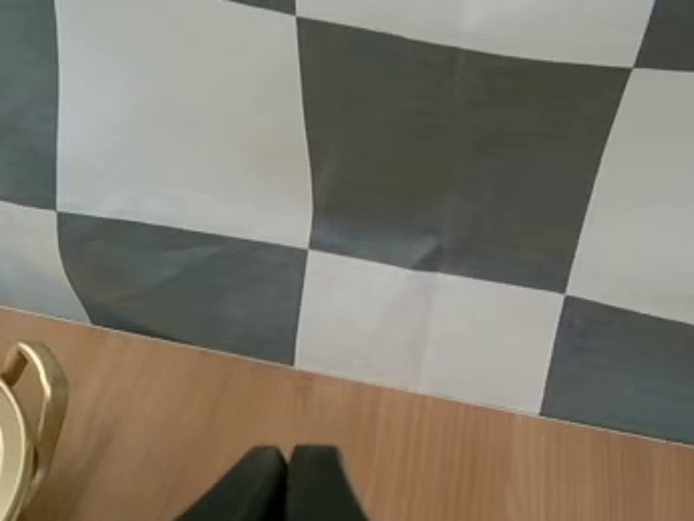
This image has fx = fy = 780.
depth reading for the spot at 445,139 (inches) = 15.7
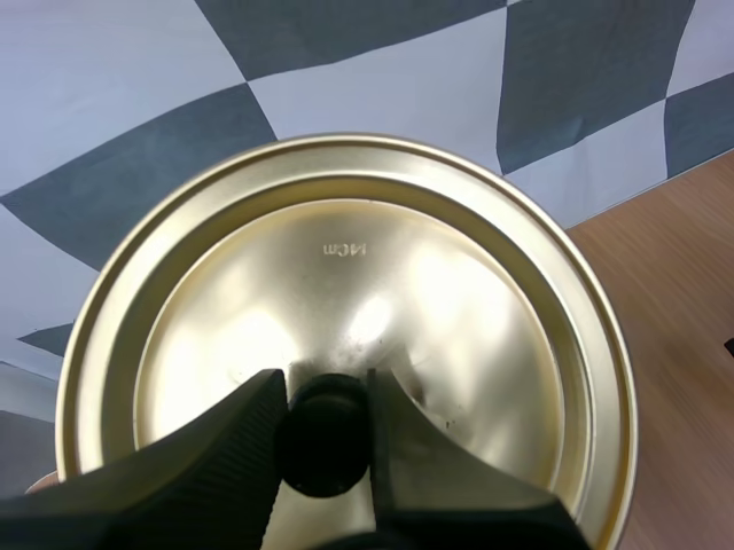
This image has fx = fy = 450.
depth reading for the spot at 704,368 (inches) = 13.2
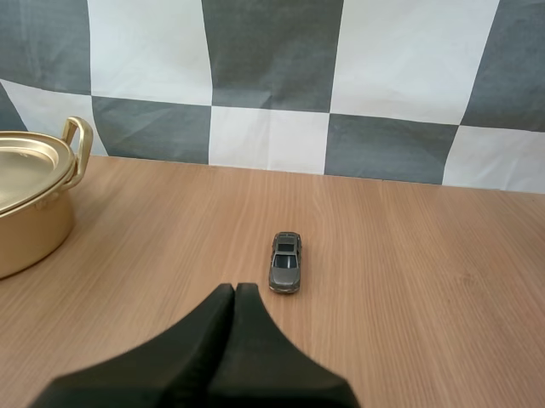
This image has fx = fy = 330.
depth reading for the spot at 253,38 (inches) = 15.0
